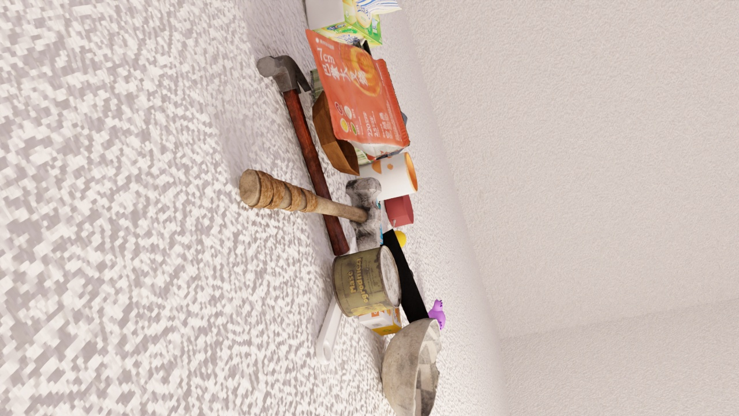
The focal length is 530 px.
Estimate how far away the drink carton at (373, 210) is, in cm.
96.8
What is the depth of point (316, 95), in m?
0.949
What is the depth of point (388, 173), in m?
1.015
